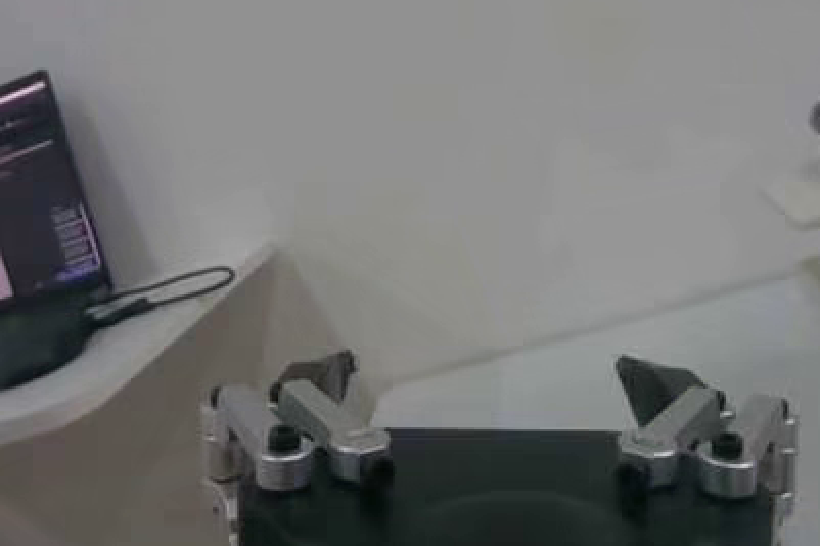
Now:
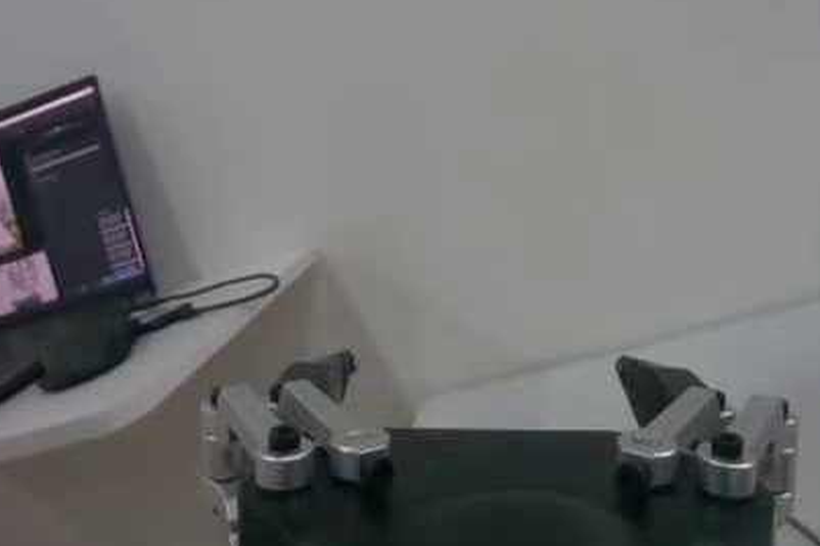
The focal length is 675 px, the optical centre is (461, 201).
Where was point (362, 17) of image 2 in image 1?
[317, 11]
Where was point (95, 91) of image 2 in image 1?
[46, 85]
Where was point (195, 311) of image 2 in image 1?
[150, 306]
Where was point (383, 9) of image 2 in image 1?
[337, 2]
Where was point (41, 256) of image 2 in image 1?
out of view
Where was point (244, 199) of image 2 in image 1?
[201, 193]
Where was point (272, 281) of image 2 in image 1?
[228, 273]
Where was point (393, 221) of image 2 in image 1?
[351, 214]
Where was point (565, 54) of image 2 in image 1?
[517, 46]
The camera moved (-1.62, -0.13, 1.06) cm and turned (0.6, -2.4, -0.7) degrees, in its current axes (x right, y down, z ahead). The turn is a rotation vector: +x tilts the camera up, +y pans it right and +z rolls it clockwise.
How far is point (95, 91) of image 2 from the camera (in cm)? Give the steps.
Match in image 1: (46, 85)
Lens distortion: small
Without the rotation = (46, 85) rotated by (-0.6, 2.4, 0.7) degrees = (86, 90)
Parallax in x = 86 - 95 = -9 px, too small to triangulate
Depth ≈ 73.8 cm
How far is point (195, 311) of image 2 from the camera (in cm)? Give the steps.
Match in image 1: (150, 306)
Lens distortion: small
Without the rotation = (150, 306) rotated by (-0.6, 2.4, 0.7) degrees = (182, 308)
Parallax in x = 182 - 195 = -13 px
Pixels from centre = 182 - 461 = -279 px
Depth = (focal length · move right - pixels from centre · move ahead) / parallax = (675 · (-1.62) - (-279) · 1.06) / (-13) = (-1093.5 - (-295.74)) / (-13) = -797.76 / (-13) = 61.4 cm
